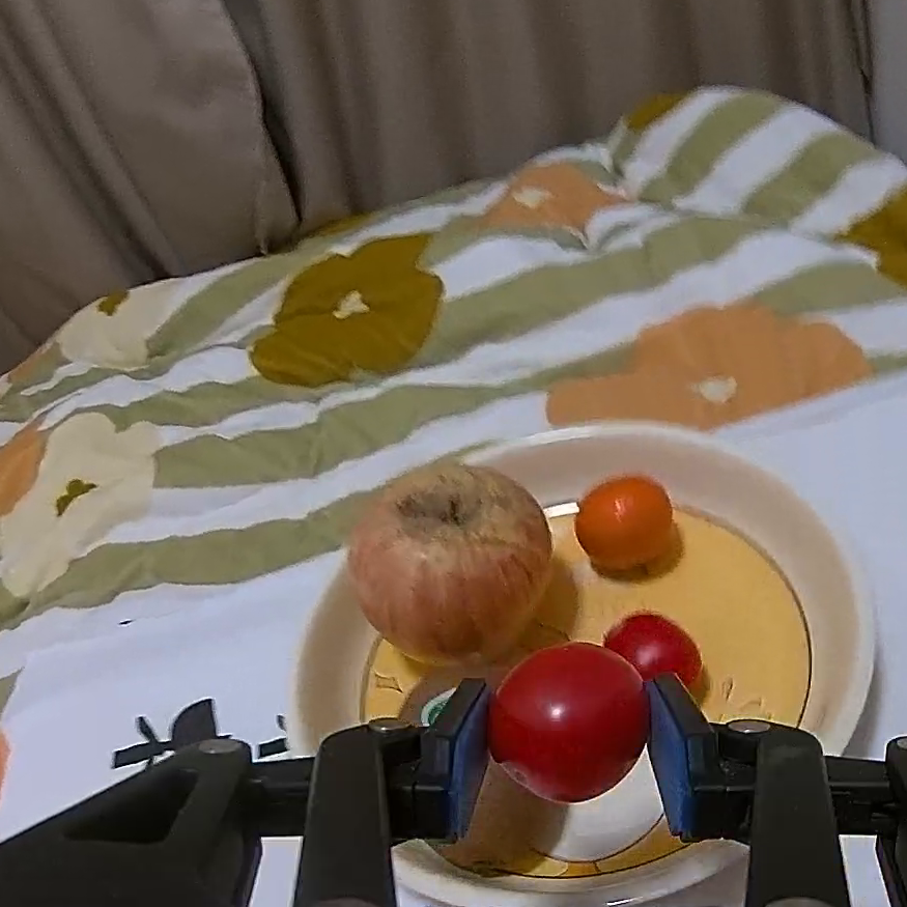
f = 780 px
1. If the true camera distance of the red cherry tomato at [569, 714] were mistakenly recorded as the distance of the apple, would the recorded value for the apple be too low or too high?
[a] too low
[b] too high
a
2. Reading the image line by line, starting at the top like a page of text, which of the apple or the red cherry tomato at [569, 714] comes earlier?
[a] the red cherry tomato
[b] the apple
b
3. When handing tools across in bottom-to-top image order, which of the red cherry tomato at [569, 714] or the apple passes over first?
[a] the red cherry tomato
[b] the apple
a
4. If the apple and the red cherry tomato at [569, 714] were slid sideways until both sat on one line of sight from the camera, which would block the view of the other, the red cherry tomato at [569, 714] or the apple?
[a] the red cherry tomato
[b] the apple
a
